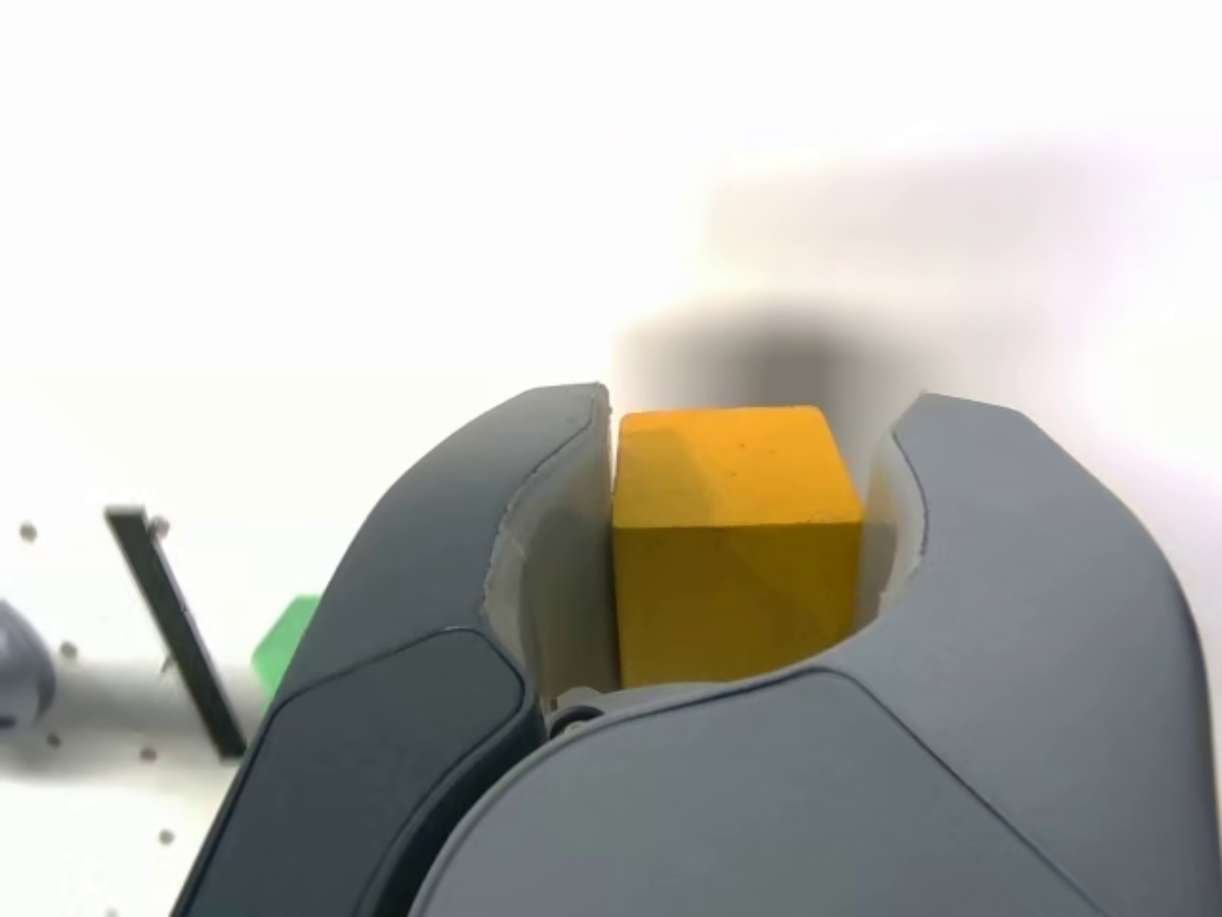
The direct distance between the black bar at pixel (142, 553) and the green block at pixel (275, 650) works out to 87 mm.
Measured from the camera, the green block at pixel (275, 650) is 286 mm away.
